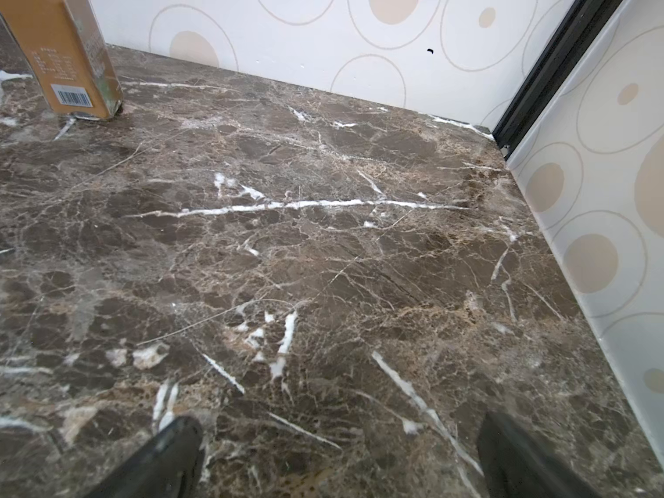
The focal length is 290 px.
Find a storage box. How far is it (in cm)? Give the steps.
Location: (54, 28)
Edge pixels: (32, 69), (100, 33)
Span in the image = √((100 - 32)² + (69 - 33)²) = 77 px
Real span ≈ 5.3 cm
Depth = focal length · real span / span in the image = 290 · 5.3 / 77 = 20.0 cm
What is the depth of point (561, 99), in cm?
36.0
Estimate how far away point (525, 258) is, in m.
0.259
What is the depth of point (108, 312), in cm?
16.3
